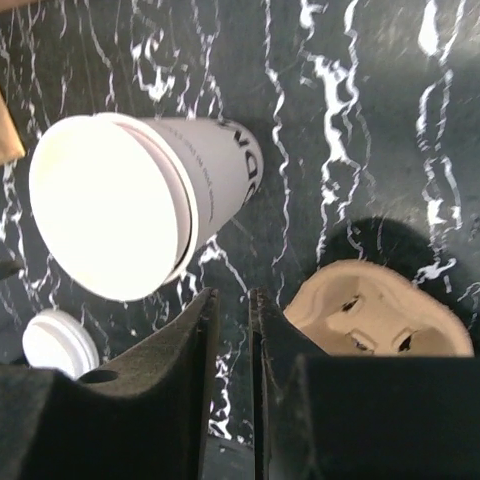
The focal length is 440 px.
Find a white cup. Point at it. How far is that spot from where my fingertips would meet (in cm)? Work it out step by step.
Where the fingertips would meet: at (230, 295), depth ≈ 14.9 cm
White cup: at (142, 184), depth ≈ 18.8 cm
Forward = object depth - fingertip depth = 18.8 - 14.9 = 3.9 cm
Right of the fingertips ≈ -4.0 cm
Down from the fingertips ≈ -4.4 cm
Distance = √(forward² + right² + down²) = √(3.9² + (-4.0)² + (-4.4)²) = 7.1 cm
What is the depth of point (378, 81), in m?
0.249
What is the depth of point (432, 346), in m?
0.263
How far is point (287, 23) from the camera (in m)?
0.259
